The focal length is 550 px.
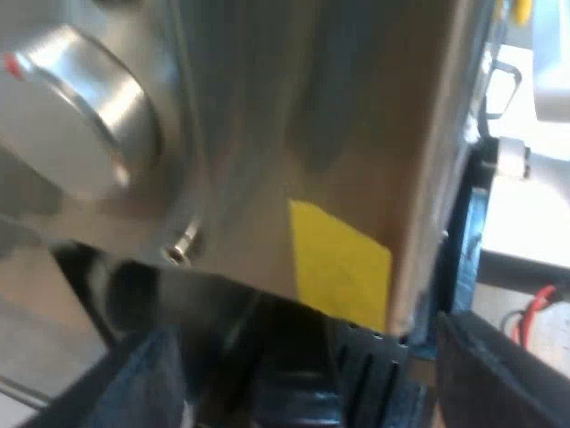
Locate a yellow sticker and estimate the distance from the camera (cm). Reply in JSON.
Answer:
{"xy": [342, 264], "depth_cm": 13.5}

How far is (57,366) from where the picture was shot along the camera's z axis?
0.934 feet

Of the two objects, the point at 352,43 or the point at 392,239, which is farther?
the point at 392,239

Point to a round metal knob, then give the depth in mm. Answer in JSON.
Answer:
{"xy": [76, 112], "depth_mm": 114}

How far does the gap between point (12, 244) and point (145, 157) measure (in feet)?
0.352

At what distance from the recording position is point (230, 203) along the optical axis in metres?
0.137

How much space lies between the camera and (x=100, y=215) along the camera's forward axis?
0.540ft

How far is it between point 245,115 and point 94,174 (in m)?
0.039

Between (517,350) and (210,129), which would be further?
(210,129)

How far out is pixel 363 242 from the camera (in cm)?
12.7

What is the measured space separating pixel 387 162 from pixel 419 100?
0.050 feet

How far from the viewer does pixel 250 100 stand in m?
0.113

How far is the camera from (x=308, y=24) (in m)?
0.097

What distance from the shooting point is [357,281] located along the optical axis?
13.7 centimetres

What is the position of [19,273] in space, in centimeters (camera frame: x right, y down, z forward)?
(-10.5, 2.4, 22.3)

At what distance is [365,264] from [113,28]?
0.075 m

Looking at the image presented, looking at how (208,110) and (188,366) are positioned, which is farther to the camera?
(188,366)

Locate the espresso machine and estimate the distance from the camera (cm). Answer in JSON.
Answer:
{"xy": [292, 112], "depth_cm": 11.1}

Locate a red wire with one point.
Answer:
(535,306)

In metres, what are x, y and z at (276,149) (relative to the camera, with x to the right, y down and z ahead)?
(-0.002, -0.014, 0.119)

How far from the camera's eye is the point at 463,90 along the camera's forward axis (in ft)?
0.323
